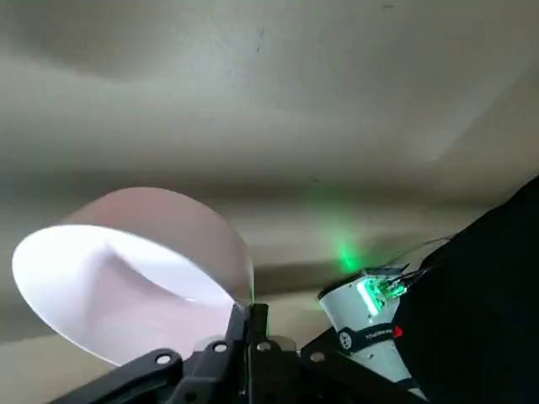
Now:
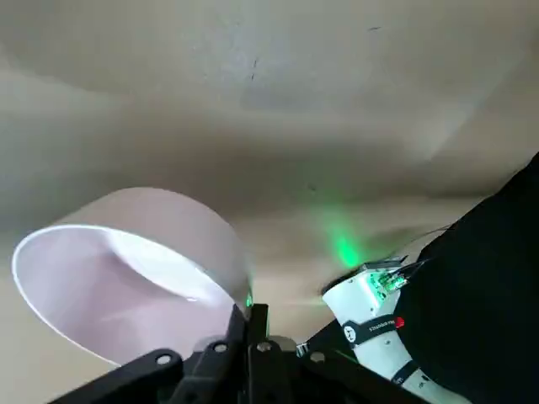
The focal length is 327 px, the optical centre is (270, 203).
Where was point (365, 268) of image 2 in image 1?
[364, 274]
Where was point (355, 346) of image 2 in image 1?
[350, 353]
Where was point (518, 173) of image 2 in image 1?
[524, 185]
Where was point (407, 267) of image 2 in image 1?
[408, 275]
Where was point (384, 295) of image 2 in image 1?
[383, 303]
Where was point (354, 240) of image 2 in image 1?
[355, 244]
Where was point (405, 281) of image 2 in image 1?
[405, 289]
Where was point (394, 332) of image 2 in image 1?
[391, 341]
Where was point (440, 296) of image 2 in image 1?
[440, 307]
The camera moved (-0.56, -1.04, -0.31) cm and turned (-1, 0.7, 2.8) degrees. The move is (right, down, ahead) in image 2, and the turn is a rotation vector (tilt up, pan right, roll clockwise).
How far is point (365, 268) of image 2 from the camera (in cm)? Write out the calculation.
Match in image 1: (364, 274)
Lens distortion: small
Corrected for the turn = (364, 274) rotated by (1, -0.7, -2.8) degrees = (363, 263)
Disparity in y = 263 - 268 = -5 px, too small to triangulate
Depth by eye ≈ 74.8 cm
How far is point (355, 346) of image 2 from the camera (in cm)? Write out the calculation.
Match in image 1: (350, 353)
Lens distortion: small
Corrected for the turn = (350, 353) rotated by (1, -0.7, -2.8) degrees = (352, 342)
Disparity in y = 342 - 346 = -4 px, too small to triangulate
Depth by eye ≈ 75.4 cm
